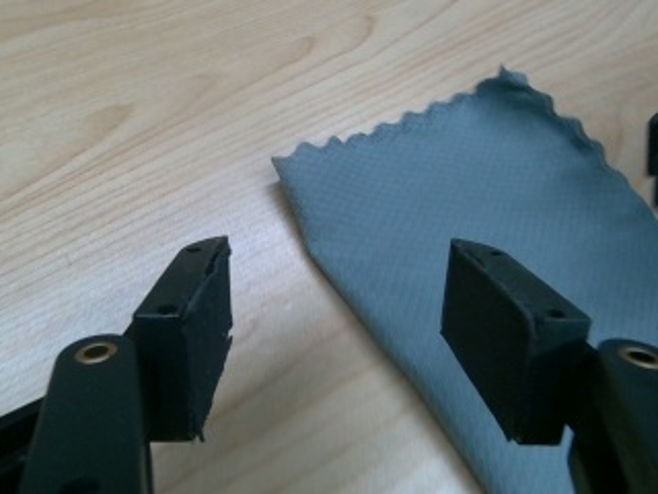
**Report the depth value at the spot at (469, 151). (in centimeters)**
18.0 cm.

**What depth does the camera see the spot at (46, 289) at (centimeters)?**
12.5 cm.

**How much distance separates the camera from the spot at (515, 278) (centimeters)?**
8.1 cm.

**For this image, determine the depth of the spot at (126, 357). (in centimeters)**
6.3 cm.

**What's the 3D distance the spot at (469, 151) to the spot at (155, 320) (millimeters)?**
148 mm.

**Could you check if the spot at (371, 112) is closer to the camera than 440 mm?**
Yes.

